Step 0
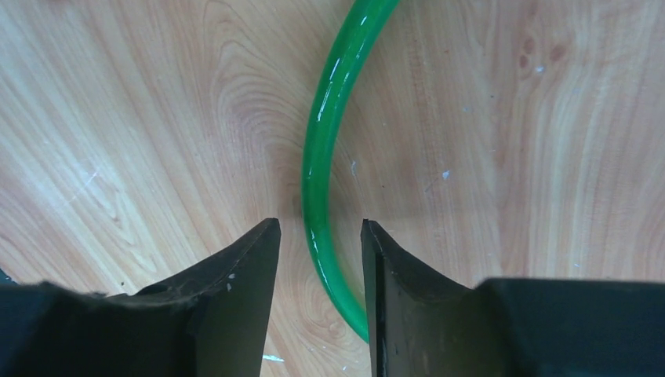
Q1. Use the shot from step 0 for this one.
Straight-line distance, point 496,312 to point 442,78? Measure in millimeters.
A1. 109 mm

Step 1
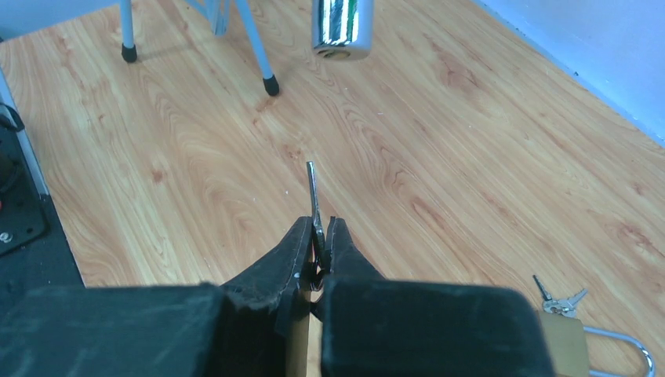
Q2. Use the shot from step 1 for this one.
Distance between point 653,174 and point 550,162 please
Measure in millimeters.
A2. 135 mm

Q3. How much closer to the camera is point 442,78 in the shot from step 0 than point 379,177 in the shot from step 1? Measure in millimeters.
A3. 300 mm

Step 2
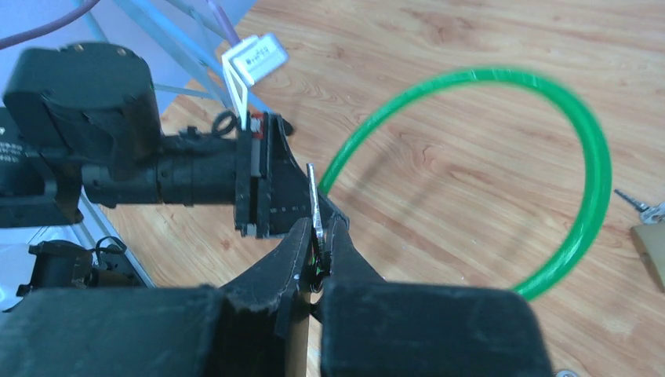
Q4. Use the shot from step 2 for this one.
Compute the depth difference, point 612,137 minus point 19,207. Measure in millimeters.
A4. 132 mm

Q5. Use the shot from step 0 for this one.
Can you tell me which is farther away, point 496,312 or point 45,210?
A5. point 45,210

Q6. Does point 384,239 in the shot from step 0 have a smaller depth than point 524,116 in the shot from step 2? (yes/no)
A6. yes

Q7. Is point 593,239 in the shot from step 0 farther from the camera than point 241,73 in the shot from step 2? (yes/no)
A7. no

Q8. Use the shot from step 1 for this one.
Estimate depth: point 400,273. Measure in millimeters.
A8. 372 mm

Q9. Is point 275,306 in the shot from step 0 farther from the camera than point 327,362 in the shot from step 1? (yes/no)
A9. yes

